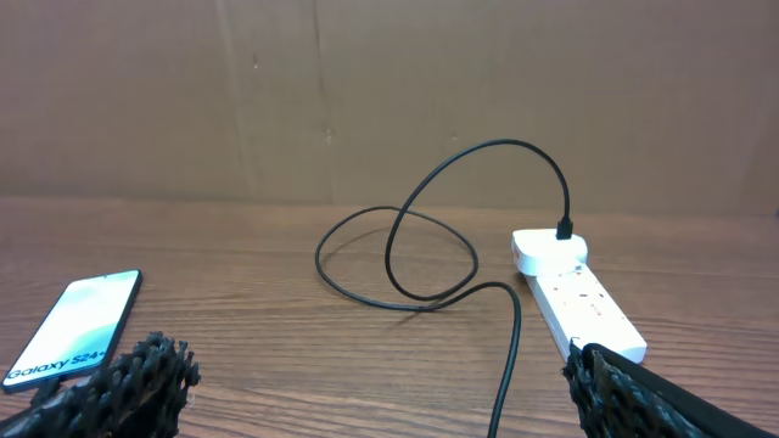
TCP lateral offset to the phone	left by 28.7 centimetres
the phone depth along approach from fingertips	20.1 centimetres
